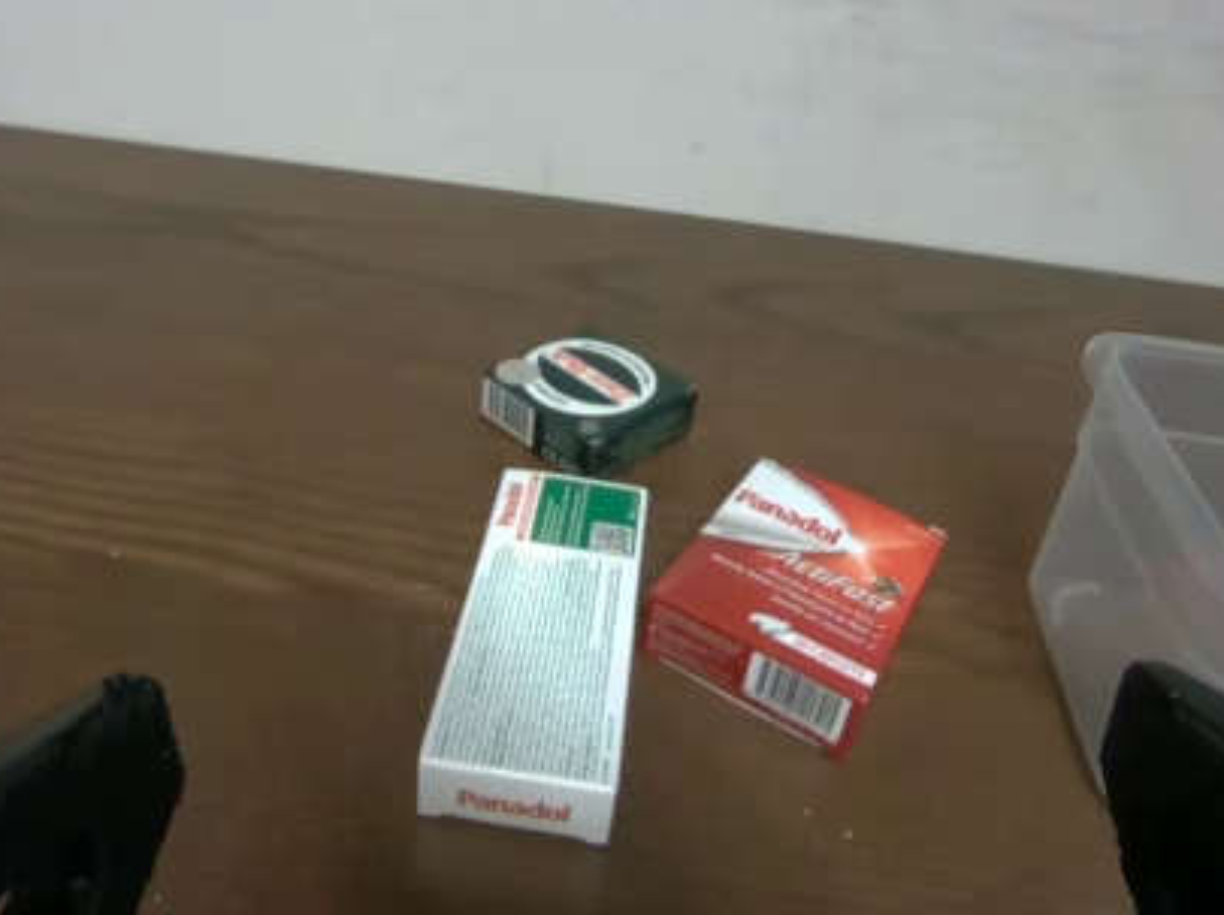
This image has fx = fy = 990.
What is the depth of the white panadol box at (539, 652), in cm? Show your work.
Real size ≈ 5.0 cm
Edge pixels: (454, 638), (629, 667)
Size in the image = √((629 - 454)² + (667 - 638)²) = 177 px
Depth = focal length × real size / size in the image = 990 × 5.0 / 177 = 28.0 cm
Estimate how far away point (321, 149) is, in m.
0.599
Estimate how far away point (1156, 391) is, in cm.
32.0
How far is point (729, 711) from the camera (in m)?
0.295
